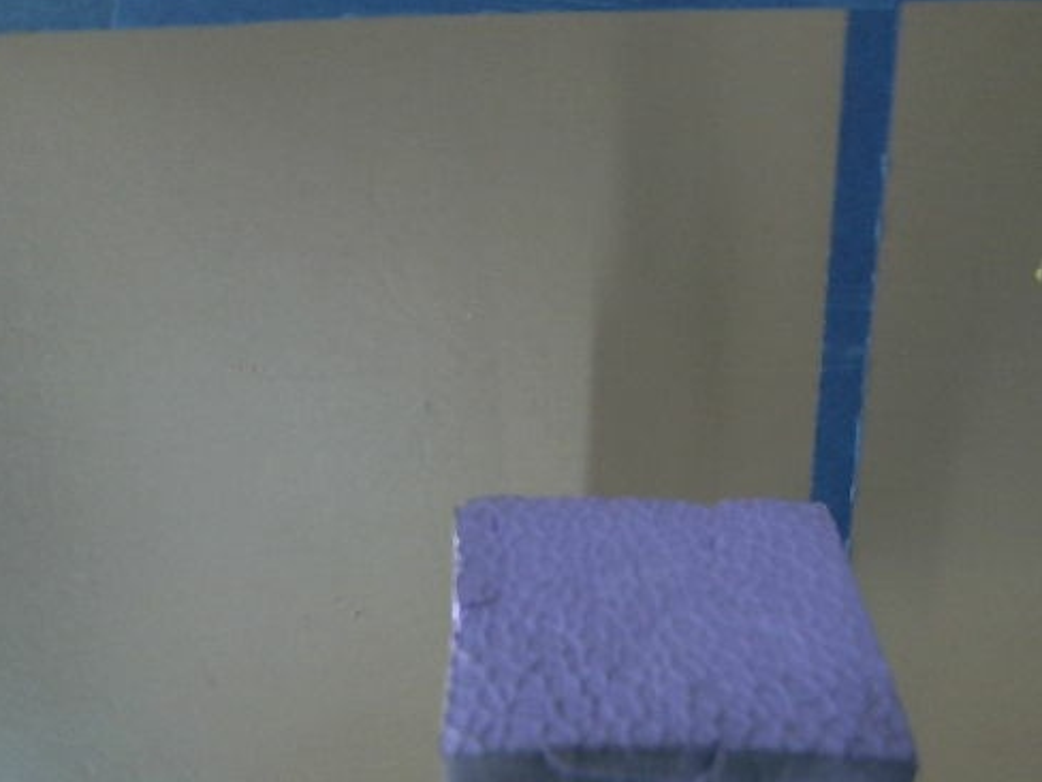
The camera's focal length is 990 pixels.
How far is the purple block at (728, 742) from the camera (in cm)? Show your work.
True span ≈ 6.2 cm
Endpoints: (443, 742), (910, 742)
Apparent span = 910 - 443 = 467 px
Distance = focal length · true span / apparent span = 990 · 6.2 / 467 = 13.1 cm
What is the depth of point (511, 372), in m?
0.213
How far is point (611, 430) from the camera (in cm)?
21.8
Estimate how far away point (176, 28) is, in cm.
18.8
